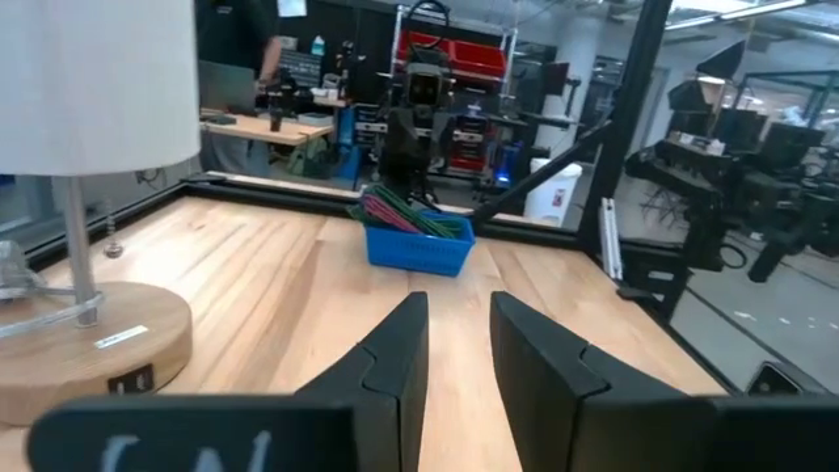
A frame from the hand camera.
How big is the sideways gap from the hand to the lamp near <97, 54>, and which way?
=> I'd say 0.178 m to the left.
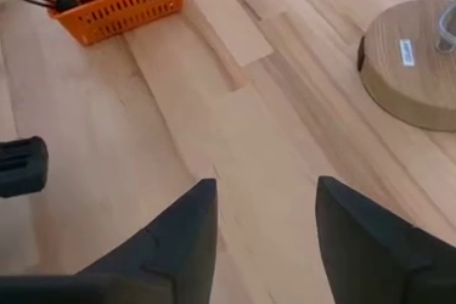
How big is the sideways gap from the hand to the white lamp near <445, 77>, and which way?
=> I'd say 0.172 m to the right.
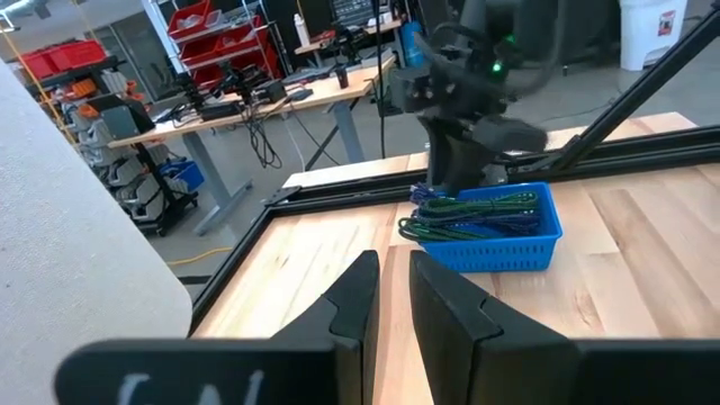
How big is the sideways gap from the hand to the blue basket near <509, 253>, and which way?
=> I'd say 0.150 m to the right.
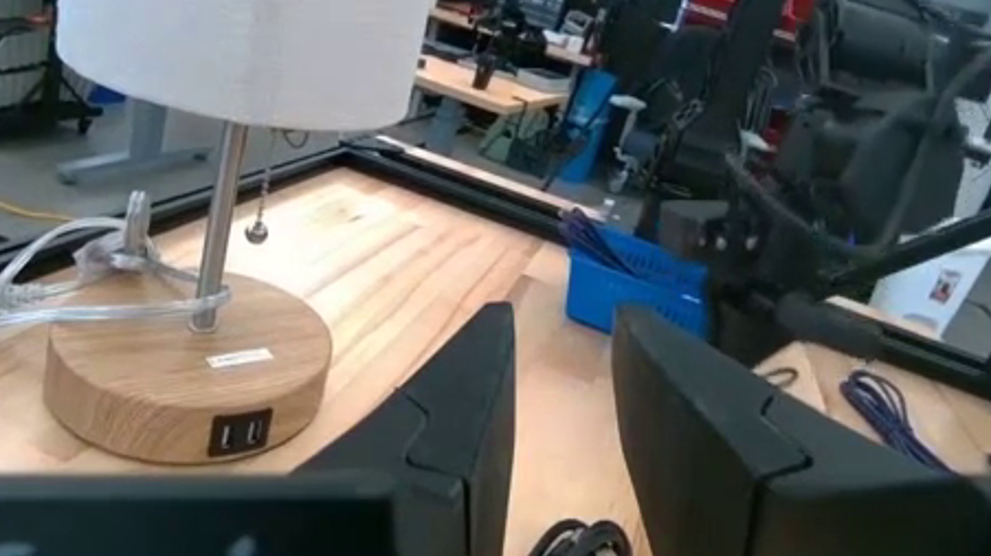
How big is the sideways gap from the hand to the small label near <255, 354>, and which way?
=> I'd say 0.140 m to the left.
